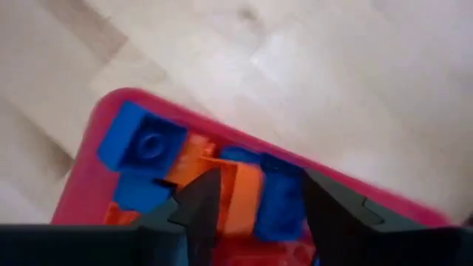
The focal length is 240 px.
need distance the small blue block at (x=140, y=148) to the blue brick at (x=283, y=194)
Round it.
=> 7 cm
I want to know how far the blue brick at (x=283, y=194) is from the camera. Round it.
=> 12 cm
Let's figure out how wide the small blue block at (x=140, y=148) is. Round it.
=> 3 cm
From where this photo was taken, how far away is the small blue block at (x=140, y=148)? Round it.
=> 12 cm
